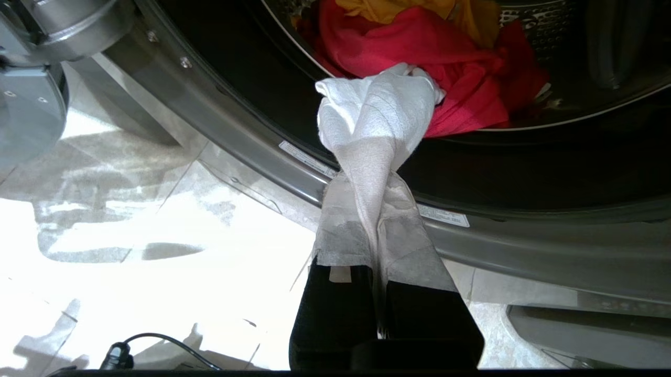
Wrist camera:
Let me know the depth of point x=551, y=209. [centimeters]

Around 27.3 cm.

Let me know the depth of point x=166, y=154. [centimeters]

Around 78.5 cm.

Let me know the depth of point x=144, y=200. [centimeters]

Around 75.5 cm.

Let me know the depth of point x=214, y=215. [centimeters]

Around 75.0 cm.

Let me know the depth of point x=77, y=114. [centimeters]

Around 81.0 cm.

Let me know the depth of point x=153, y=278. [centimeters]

Around 71.0 cm.

